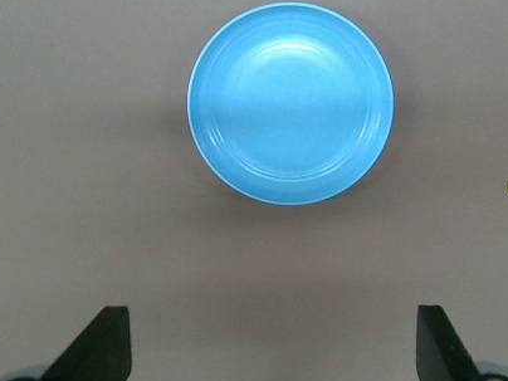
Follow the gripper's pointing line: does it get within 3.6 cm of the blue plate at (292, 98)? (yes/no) no
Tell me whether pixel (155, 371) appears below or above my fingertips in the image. below
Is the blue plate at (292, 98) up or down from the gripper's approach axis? up
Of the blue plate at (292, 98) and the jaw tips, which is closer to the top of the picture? the blue plate at (292, 98)
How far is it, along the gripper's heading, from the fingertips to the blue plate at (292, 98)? 32 cm
